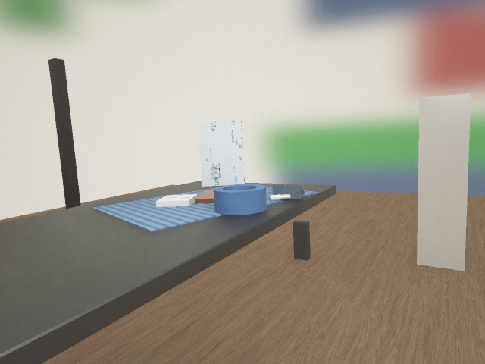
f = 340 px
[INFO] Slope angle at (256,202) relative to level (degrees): 90
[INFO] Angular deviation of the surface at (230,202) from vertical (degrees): 0
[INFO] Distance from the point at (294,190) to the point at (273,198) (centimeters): 6
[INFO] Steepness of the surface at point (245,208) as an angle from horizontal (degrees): 90
